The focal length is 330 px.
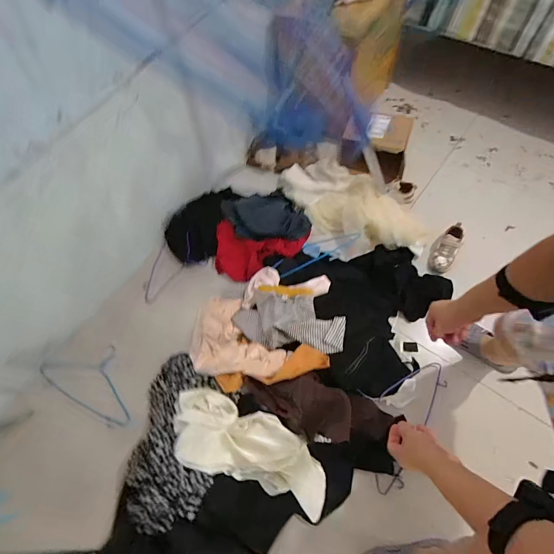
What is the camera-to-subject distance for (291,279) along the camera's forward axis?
1203mm

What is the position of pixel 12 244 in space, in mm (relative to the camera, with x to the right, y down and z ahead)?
(-826, -100, 1040)

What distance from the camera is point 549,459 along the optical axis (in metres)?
0.955

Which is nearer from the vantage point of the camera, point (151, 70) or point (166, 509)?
point (166, 509)

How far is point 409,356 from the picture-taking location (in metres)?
1.104

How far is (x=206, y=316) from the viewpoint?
1202 mm

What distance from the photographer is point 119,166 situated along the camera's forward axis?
1140 mm

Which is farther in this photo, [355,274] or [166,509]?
[355,274]

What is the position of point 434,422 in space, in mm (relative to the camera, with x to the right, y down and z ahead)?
(491, 452, 1037)

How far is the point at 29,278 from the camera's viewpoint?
1131mm

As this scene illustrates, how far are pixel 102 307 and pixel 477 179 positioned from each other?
163.3cm

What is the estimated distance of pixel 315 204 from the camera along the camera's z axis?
1.330m

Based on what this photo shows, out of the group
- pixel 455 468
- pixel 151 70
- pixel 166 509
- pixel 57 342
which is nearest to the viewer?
pixel 455 468

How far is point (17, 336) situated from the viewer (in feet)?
3.886

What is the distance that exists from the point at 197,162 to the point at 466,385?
1.325 metres

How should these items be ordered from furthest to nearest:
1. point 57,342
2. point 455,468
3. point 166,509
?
point 57,342 → point 166,509 → point 455,468

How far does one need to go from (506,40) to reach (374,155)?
2.281 feet

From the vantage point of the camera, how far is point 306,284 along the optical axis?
3.692ft

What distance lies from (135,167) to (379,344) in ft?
3.460

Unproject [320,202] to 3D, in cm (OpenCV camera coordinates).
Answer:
(17.5, -29.5, 132.5)

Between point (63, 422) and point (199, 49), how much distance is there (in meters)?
1.434

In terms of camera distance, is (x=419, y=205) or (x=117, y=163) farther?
(x=419, y=205)

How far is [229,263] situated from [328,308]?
449 mm
